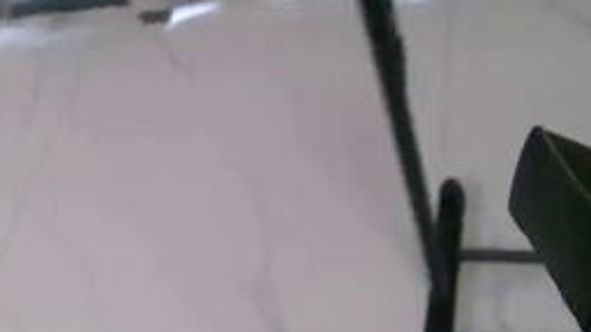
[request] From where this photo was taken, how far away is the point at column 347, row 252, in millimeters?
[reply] 1236 mm.
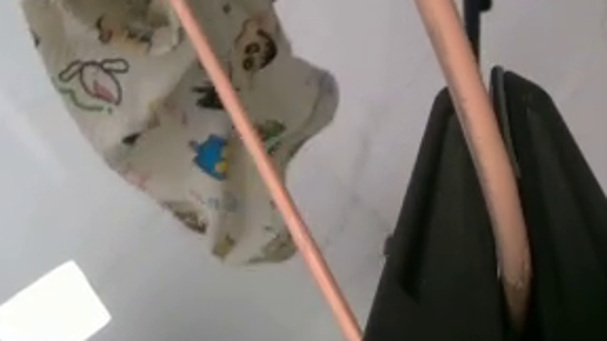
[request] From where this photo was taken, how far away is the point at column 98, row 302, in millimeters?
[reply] 1278 mm.
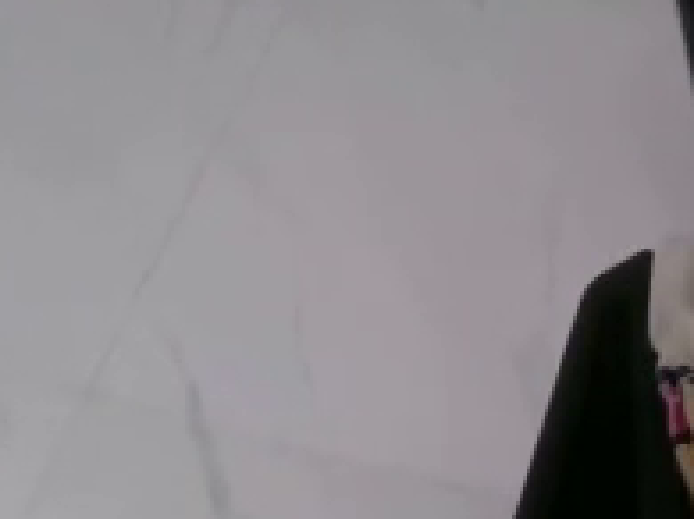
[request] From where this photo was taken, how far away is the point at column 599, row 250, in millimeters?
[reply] 1342 mm.
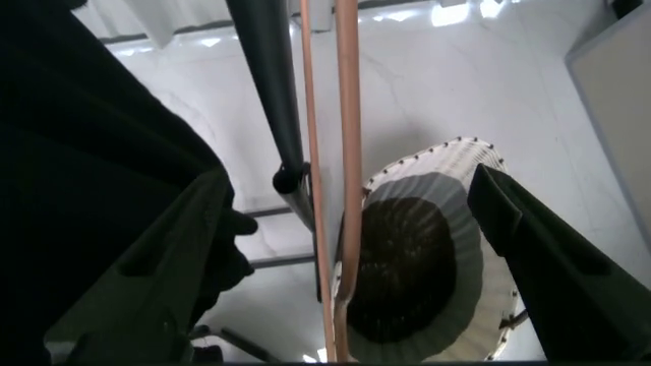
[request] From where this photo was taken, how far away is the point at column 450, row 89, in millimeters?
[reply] 1158 mm.
